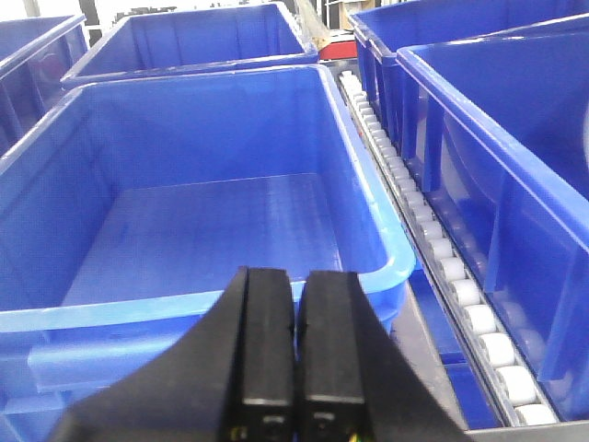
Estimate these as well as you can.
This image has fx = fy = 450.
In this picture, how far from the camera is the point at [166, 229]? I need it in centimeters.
Approximately 56.8 cm.

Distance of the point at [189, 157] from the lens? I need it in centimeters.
Approximately 63.3 cm.

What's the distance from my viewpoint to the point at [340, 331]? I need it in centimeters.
Approximately 9.2 cm.

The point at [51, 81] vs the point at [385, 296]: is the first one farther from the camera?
Yes.

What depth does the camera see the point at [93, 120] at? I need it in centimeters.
Approximately 58.4 cm.

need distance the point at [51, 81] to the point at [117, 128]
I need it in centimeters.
Approximately 41.6 cm.

